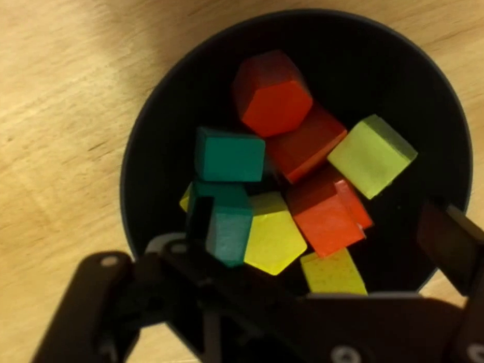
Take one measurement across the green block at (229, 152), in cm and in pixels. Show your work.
Physical span ≈ 2.5 cm
Edge pixels: (227, 181), (231, 132)
Span in the image = √((231 - 227)² + (181 - 132)²) = 49 px
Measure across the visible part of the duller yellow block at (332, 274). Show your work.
Physical span ≈ 3.0 cm
Edge pixels: (306, 279), (357, 271)
Span in the image = √((357 - 306)² + (279 - 271)²) = 52 px
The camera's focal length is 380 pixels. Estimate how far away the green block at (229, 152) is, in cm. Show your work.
Depth = focal length × physical span / span in the image = 380 × 2.5 / 49 = 19.4 cm
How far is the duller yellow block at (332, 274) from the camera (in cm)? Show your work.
Depth = focal length × physical span / span in the image = 380 × 3.0 / 52 = 21.9 cm
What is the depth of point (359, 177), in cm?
20.6
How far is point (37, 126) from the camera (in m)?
0.22
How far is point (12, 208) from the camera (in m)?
0.23
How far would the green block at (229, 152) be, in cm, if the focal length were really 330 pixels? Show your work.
Depth = focal length × physical span / span in the image = 330 × 2.5 / 49 = 16.8 cm
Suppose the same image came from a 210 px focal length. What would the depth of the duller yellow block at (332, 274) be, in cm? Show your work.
Depth = focal length × physical span / span in the image = 210 × 3.0 / 52 = 12.1 cm
